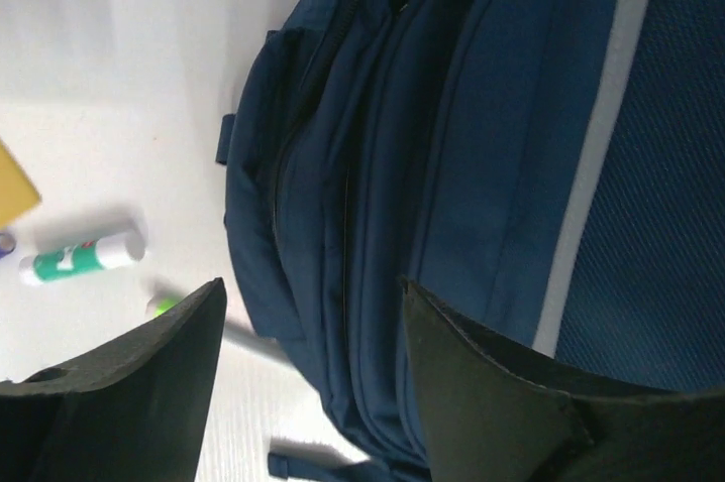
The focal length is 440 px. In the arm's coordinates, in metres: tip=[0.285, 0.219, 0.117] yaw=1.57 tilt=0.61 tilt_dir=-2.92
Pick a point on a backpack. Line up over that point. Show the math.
Backpack: at (482, 146)
Going straight down, the gripper lands at: (325, 260)
Error right in the image ≈ 0.057 m
Error up in the image ≈ 0.047 m
Image right, in the arm's axes = (cos(yaw), sin(yaw)) = (cos(1.57), sin(1.57)) = (0.001, 1.000)
Image up, in the arm's axes = (-sin(yaw), cos(yaw)) = (-1.000, 0.001)
Move = error right × image right + error up × image up = 0.057 × (0.001, 1.000) + 0.047 × (-1.000, 0.001) = (-0.047, 0.057) m
Goal = tip + move = (0.285, 0.219) + (-0.047, 0.057) = (0.238, 0.276) m
Length of the move = √((-0.047)² + 0.057²) = 0.074 m
Lined up already (within 0.02 m)? 0.074 ≥ 0.02, so no
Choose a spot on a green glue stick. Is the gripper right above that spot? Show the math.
Green glue stick: at (116, 251)
Going straight down, the gripper lands at: (325, 260)
Error right in the image ≈ -0.135 m
Error up in the image ≈ -0.022 m, after correcting for the viewing angle (in raw pixels, the point is above the landing spot)
Image right, in the arm's axes = (cos(yaw), sin(yaw)) = (cos(1.57), sin(1.57)) = (0.001, 1.000)
Image up, in the arm's axes = (-sin(yaw), cos(yaw)) = (-1.000, 0.001)
Move = error right × image right + error up × image up = -0.135 × (0.001, 1.000) + (-0.022) × (-1.000, 0.001) = (0.022, -0.135) m
Goal = tip + move = (0.285, 0.219) + (0.022, -0.135) = (0.307, 0.084) m
Length of the move = √(0.022² + (-0.135)²) = 0.137 m
Lined up (within 0.02 m)? 0.137 ≥ 0.02, so no
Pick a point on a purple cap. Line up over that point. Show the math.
Purple cap: at (0, 246)
Going straight down, the gripper lands at: (325, 260)
Error right in the image ≈ -0.223 m
Error up in the image ≈ -0.026 m, after correcting for the viewing angle (in raw pixels, the point is above the landing spot)
Image right, in the arm's axes = (cos(yaw), sin(yaw)) = (cos(1.57), sin(1.57)) = (0.001, 1.000)
Image up, in the arm's axes = (-sin(yaw), cos(yaw)) = (-1.000, 0.001)
Move = error right × image right + error up × image up = -0.223 × (0.001, 1.000) + (-0.026) × (-1.000, 0.001) = (0.026, -0.223) m
Goal = tip + move = (0.285, 0.219) + (0.026, -0.223) = (0.311, -0.004) m
Length of the move = √(0.026² + (-0.223)²) = 0.225 m
Lined up already (within 0.02 m)? 0.225 ≥ 0.02, so no
